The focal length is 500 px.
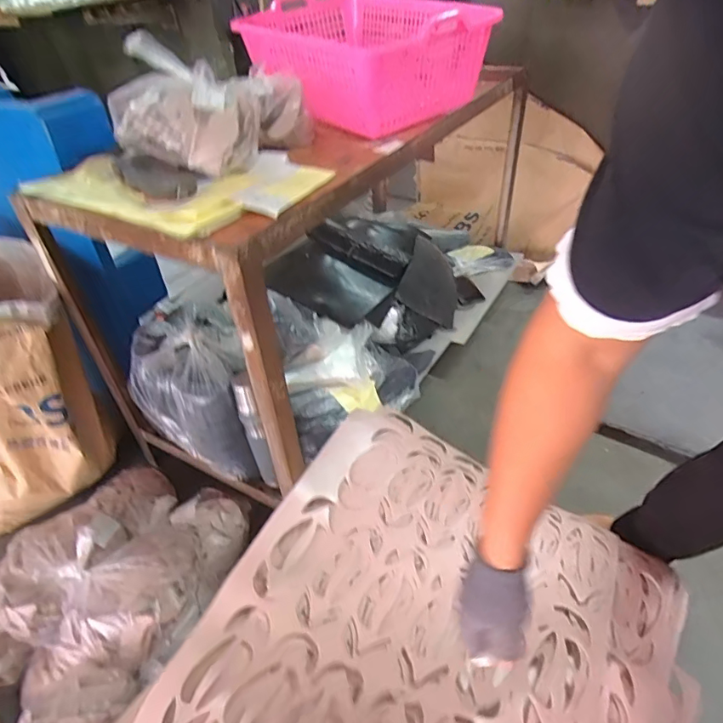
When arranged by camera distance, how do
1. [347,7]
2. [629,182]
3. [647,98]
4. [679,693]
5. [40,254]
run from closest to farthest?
[647,98], [629,182], [679,693], [40,254], [347,7]

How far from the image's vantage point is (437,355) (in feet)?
4.286

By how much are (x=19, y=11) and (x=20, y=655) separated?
2.010 m

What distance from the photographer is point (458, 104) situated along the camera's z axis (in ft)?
3.430

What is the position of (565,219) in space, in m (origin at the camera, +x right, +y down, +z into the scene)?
(0.708, -0.495, 1.729)

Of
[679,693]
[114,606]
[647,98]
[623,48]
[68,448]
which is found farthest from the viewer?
[623,48]

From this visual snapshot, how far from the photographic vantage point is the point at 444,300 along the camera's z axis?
1.410 m

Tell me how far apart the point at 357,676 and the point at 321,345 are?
0.629 meters

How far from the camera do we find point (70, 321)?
0.992 m

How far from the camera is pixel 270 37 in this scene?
1060 millimetres

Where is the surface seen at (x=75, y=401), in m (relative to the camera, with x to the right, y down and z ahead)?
(-0.615, 0.087, 1.069)

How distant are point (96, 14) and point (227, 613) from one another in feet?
6.593

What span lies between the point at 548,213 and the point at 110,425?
1.493 metres

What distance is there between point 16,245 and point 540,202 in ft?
4.892

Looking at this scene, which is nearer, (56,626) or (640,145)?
(640,145)

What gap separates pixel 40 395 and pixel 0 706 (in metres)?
0.534

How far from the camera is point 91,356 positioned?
3.447 feet

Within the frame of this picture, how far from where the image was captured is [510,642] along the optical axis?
17.63 inches

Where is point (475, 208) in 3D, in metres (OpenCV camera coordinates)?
(0.467, -0.624, 2.031)

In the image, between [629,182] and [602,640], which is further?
[602,640]

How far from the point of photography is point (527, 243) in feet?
5.716

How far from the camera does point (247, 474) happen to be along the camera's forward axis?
40.65 inches

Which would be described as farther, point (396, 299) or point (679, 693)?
point (396, 299)
